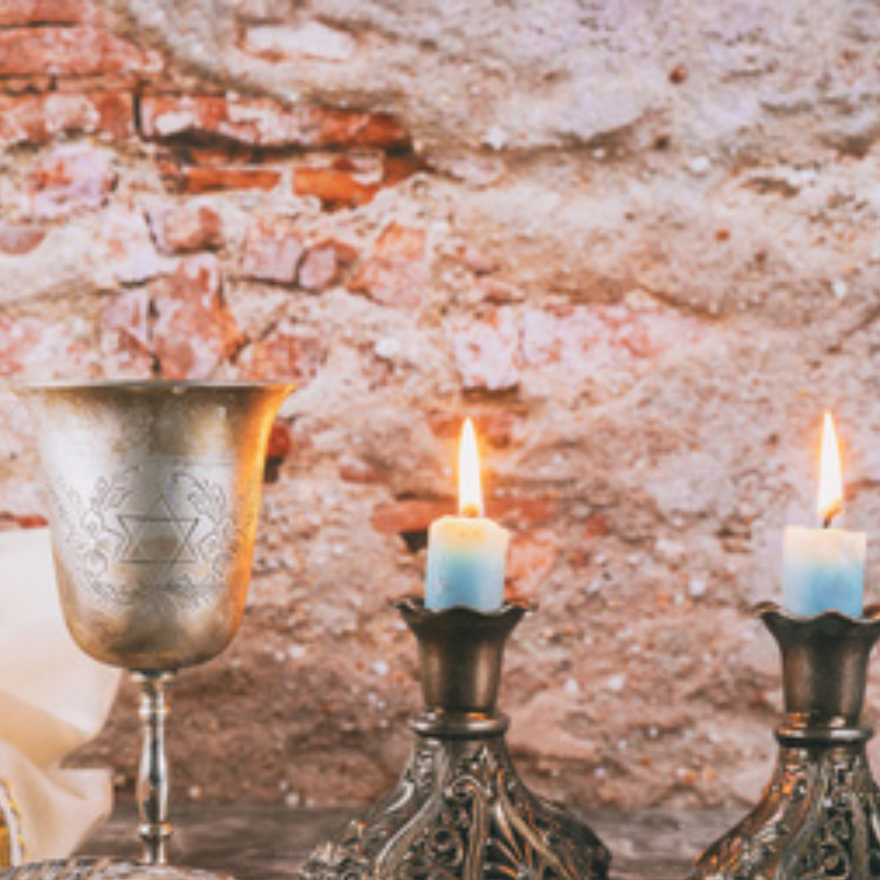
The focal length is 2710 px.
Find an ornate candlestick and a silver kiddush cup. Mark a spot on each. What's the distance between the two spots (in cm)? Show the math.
Ornate candlestick: pixel (457, 822), depth ~ 74.4 cm
Silver kiddush cup: pixel (154, 533), depth ~ 71.6 cm
Gap across the image ~ 11.3 cm
Depth gap = 74.4 - 71.6 = 2.8 cm
Straight-line distance = sqrt(gap across the image**2 + depth gap**2) = sqrt(11.3**2 + 2.8**2) = 11.6 cm
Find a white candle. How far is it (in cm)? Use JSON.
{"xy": [826, 547], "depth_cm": 72.8}
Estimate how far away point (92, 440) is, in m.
0.714
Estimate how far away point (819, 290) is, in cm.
95.2
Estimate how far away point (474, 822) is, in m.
0.742
